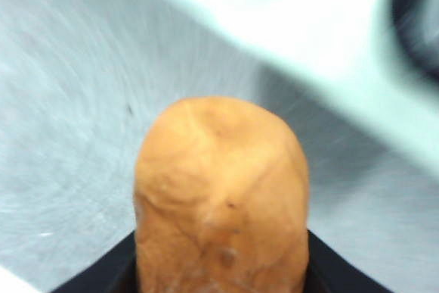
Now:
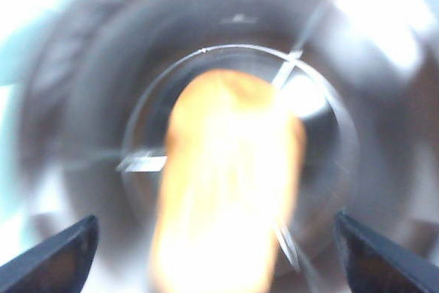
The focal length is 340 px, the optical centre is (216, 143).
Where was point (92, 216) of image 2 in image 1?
on the gripper
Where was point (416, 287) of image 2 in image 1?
on the gripper
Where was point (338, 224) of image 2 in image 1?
on the gripper
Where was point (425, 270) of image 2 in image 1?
on the gripper
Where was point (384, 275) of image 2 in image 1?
on the gripper
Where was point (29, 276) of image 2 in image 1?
on the gripper
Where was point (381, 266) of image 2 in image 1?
on the gripper
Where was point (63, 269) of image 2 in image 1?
on the gripper
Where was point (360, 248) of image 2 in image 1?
on the gripper
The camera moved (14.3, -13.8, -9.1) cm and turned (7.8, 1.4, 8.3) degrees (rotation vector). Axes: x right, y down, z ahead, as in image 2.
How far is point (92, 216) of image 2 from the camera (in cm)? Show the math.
Same point in image 1: it moves with the camera, so can't triangulate
Estimated depth ≈ 12.4 cm
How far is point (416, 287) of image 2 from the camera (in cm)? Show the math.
Same point in image 1: it moves with the camera, so can't triangulate
Estimated depth ≈ 7.9 cm
